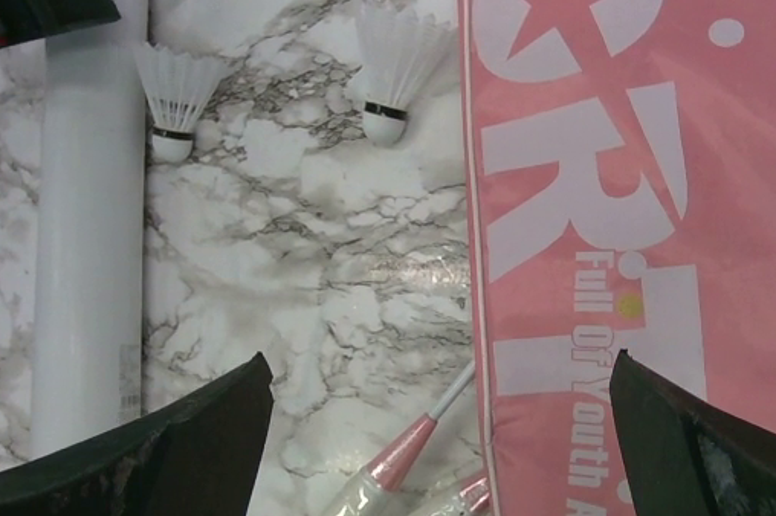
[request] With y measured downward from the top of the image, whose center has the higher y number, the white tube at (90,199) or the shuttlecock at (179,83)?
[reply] The white tube
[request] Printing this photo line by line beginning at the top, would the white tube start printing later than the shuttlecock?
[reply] Yes
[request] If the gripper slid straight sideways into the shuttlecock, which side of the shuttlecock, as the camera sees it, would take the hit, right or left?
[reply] Right
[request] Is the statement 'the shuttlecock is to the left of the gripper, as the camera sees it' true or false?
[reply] True
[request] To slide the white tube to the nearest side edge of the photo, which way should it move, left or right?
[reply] Left
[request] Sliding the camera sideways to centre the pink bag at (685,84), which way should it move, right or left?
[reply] Right
